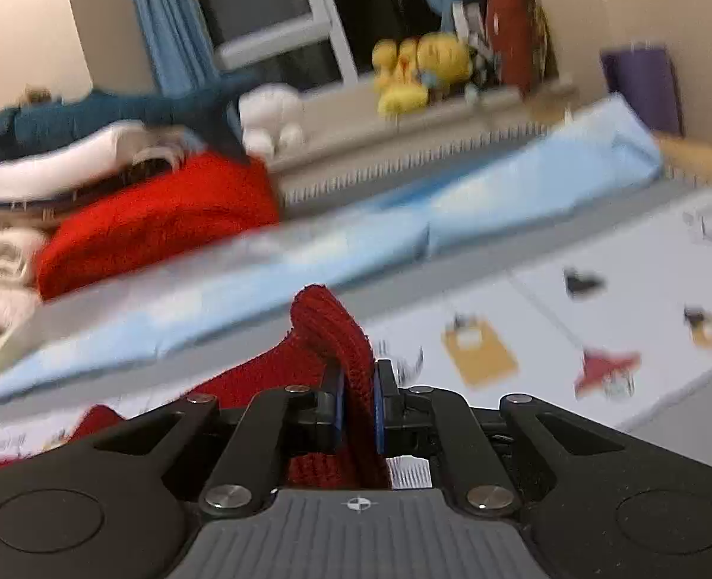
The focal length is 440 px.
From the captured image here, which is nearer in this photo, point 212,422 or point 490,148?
point 212,422

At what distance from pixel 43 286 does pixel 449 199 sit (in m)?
0.89

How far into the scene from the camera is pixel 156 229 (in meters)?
0.81

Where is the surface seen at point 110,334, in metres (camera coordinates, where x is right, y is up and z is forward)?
(-0.494, -0.096, 0.799)

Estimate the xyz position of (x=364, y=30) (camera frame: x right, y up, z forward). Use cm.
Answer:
(4.2, 126.8, 192.6)

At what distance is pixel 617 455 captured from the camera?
6.3cm

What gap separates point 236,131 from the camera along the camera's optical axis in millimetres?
1001

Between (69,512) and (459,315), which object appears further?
(459,315)

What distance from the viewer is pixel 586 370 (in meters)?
0.39

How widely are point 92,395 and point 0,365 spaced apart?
0.38 meters

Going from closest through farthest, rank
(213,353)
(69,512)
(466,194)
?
(69,512), (213,353), (466,194)

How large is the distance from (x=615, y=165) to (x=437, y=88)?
0.78m

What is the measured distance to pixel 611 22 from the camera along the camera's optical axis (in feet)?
3.58

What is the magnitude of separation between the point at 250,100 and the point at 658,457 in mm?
1467

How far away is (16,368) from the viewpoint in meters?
0.77

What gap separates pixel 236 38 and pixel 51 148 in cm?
131.1

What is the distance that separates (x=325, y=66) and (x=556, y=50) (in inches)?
47.08

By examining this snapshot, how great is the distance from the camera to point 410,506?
58 millimetres

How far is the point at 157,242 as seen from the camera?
0.82 m

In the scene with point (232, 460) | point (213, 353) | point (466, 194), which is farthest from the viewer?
point (466, 194)

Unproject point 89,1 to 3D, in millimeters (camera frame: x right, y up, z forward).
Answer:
(-975, 1022, 1145)

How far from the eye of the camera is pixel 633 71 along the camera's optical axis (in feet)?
3.16
